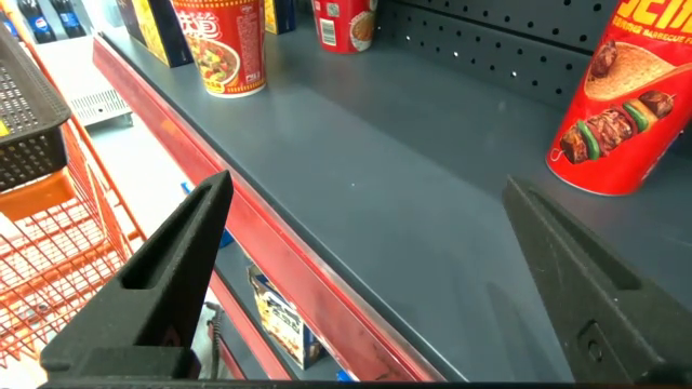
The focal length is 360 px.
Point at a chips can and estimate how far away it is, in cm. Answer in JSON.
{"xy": [630, 108], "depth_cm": 22.9}
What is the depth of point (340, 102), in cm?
37.7
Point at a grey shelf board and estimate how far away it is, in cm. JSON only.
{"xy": [375, 144], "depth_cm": 32.2}
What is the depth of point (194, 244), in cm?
9.3
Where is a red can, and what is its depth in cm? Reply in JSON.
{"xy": [222, 23], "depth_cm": 32.5}
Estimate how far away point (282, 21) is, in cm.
52.3
